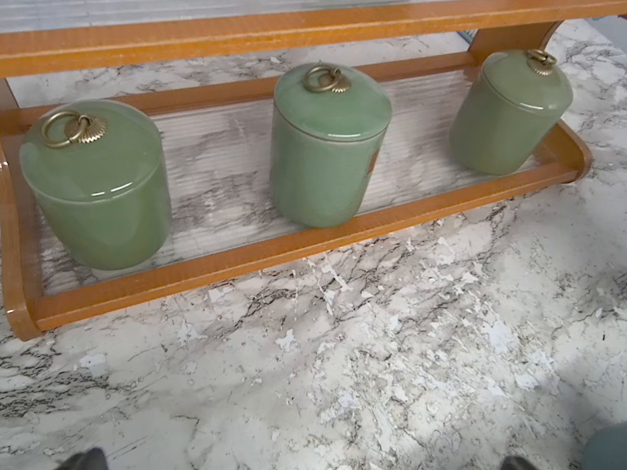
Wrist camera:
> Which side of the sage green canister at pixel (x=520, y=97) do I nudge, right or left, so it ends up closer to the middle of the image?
Right
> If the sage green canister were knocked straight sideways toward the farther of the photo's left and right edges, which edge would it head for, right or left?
Left
